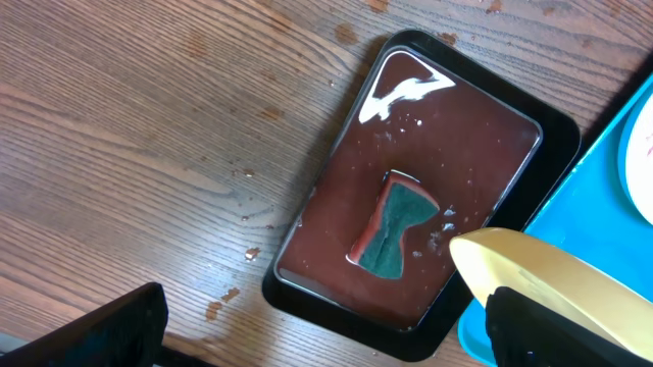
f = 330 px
Input: The black tray at (411, 346) must be brought in line with the gripper. Does it move left or right in the image?
[A] left
[B] right
Output: [A] left
Input: In image terms, is the needed movement of the sponge to the left or to the right to align it with the gripper?
[A] left
[B] right
Output: [A] left
Input: With a forward move of 30 centimeters, do the fingertips end up short of where they'd be level with the black tray at (411, 346)?
[A] Yes
[B] No
Output: [B] No
